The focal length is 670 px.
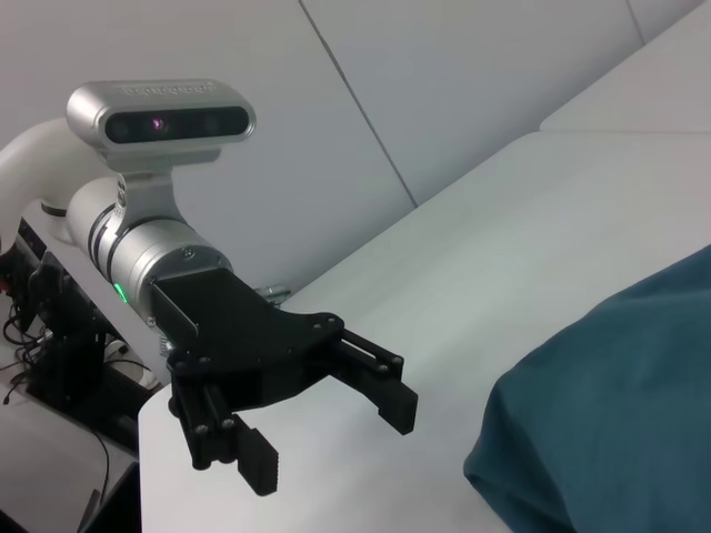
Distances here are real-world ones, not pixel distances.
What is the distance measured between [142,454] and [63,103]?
373 millimetres

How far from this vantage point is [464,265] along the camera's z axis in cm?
62.7

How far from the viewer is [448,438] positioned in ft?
1.42

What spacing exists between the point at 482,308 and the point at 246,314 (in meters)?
0.26

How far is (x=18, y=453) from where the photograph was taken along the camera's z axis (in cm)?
145.2

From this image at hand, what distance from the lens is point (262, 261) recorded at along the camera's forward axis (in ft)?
2.74

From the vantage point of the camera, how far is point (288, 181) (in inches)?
32.27

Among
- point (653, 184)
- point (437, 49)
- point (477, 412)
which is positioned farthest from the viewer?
point (437, 49)

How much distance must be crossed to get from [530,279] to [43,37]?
1.789 feet

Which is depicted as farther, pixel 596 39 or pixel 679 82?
pixel 596 39

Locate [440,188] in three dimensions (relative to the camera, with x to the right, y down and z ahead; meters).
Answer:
(0.102, -0.106, 0.877)

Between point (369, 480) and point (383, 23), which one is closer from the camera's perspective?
point (369, 480)

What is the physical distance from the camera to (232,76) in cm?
77.0

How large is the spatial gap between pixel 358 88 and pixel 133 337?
0.40 meters

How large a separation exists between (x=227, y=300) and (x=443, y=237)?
0.40 meters

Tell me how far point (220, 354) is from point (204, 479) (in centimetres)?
28.9

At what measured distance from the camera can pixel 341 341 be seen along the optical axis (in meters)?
0.34

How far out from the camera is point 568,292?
0.50 meters

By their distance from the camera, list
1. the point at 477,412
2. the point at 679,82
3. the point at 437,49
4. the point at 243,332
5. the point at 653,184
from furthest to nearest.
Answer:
1. the point at 437,49
2. the point at 679,82
3. the point at 653,184
4. the point at 477,412
5. the point at 243,332

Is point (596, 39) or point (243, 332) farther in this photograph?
point (596, 39)

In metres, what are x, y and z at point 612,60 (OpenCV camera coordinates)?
(0.333, -0.278, 0.903)

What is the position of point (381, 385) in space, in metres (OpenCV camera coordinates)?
(0.009, 0.055, 0.313)

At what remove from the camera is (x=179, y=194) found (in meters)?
0.78
